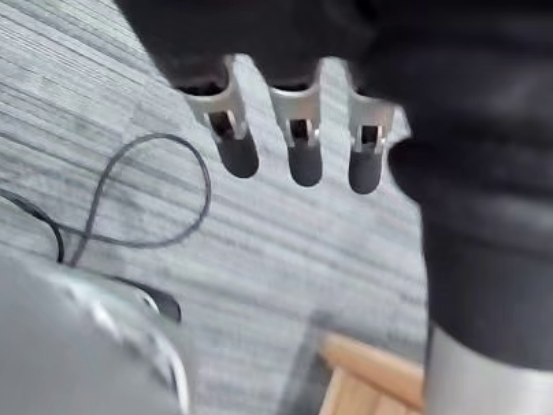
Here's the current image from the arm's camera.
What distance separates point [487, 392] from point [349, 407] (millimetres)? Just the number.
440

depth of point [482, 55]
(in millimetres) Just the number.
45

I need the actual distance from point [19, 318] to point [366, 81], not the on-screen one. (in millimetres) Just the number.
158

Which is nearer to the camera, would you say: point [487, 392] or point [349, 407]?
point [487, 392]

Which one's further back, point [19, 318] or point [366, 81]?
point [19, 318]

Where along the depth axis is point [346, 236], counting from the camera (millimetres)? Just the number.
660

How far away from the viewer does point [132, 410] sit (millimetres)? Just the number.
187

